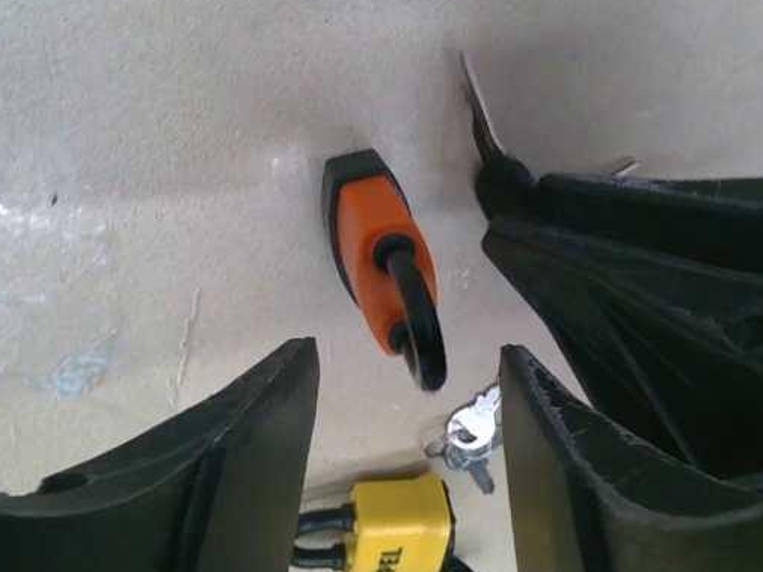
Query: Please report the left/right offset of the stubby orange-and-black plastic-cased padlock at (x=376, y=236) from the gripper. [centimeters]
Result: My estimate is 0.7 centimetres to the left.
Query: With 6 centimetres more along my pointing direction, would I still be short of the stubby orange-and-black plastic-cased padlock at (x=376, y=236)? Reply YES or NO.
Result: NO.
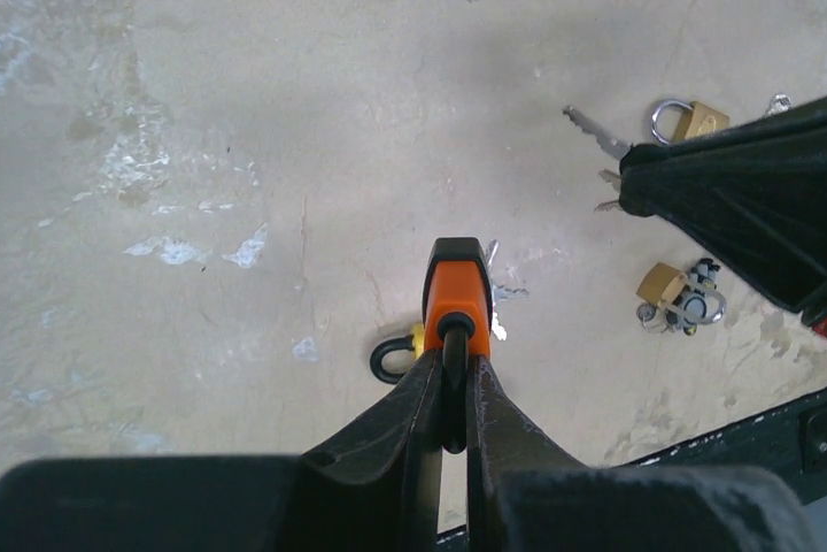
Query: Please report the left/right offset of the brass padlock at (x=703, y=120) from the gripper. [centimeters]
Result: My estimate is 15.6 centimetres to the right.
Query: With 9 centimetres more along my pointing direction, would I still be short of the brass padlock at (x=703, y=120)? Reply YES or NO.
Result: YES.
